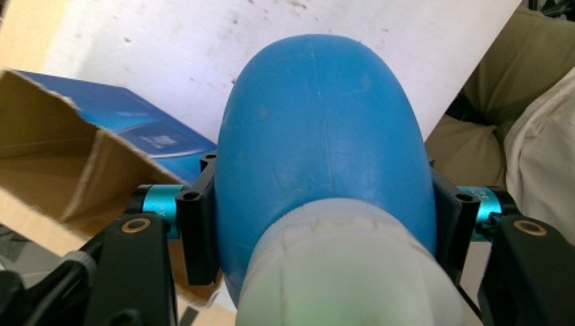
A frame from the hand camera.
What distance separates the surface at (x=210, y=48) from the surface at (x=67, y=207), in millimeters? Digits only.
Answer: 247
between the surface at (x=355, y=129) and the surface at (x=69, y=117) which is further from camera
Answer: surface at (x=69, y=117)
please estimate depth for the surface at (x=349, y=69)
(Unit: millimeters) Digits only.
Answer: 88
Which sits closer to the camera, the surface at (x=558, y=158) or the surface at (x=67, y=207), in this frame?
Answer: surface at (x=67, y=207)
